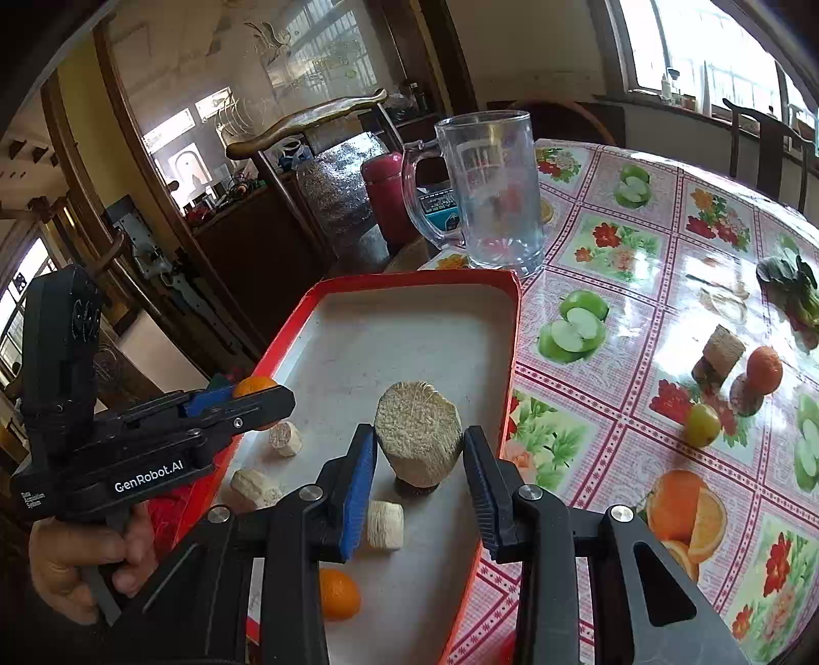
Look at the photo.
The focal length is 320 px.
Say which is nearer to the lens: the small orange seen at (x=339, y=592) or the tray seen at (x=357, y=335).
small orange
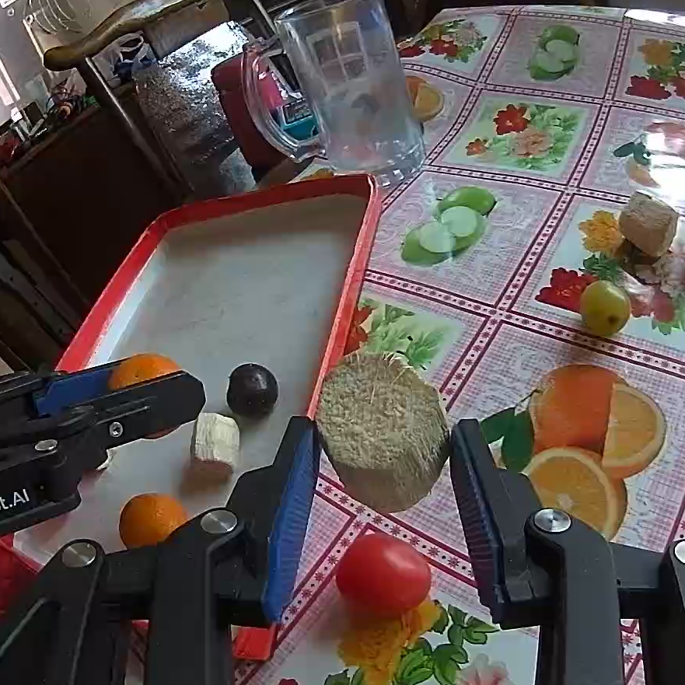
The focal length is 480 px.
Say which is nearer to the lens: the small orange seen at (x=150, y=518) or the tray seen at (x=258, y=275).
small orange
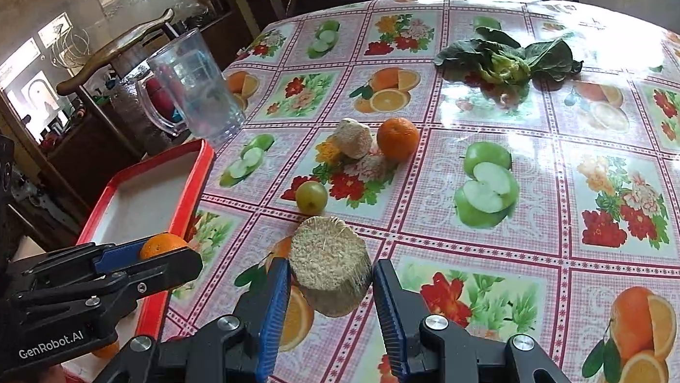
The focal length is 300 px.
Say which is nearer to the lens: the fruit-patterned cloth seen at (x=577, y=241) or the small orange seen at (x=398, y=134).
fruit-patterned cloth
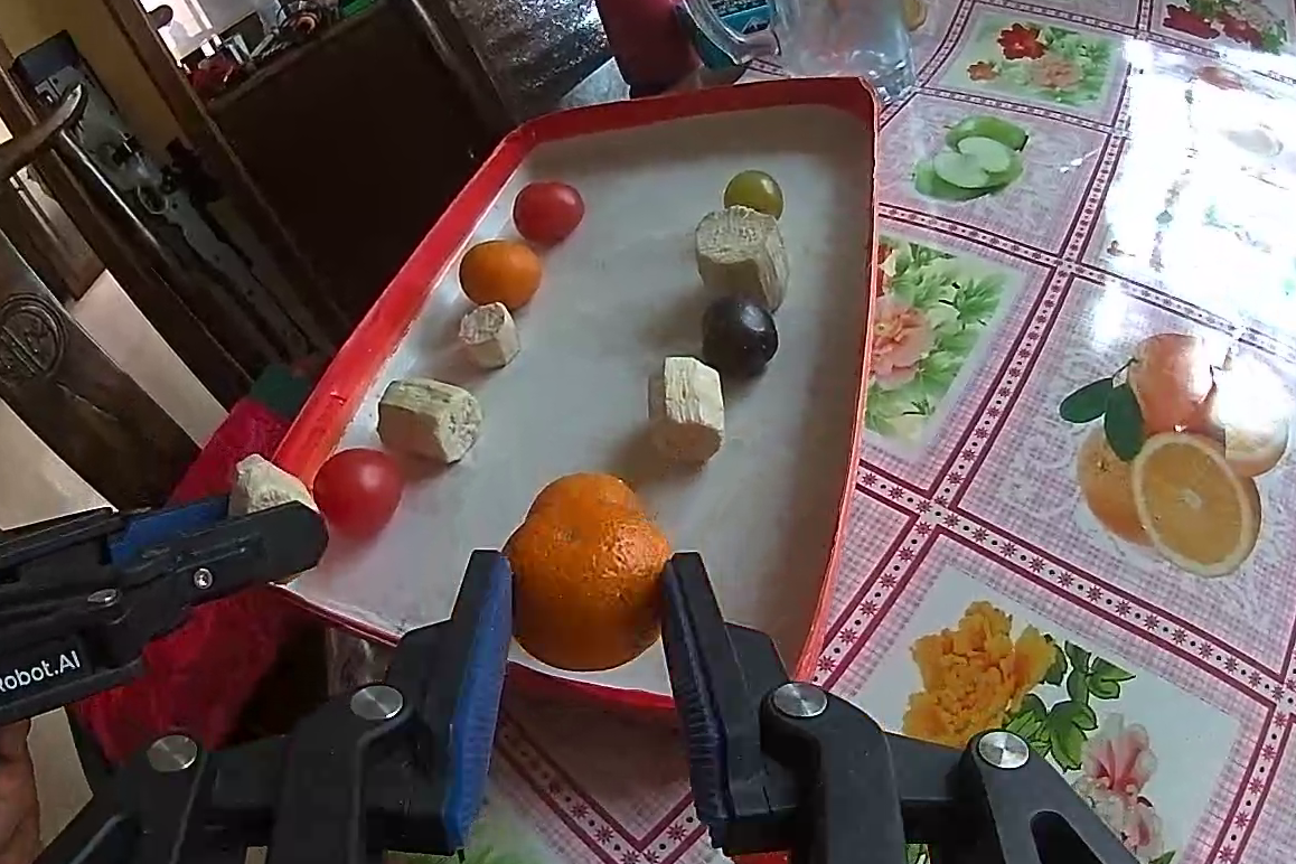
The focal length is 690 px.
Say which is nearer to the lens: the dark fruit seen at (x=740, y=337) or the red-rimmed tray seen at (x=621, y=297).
dark fruit
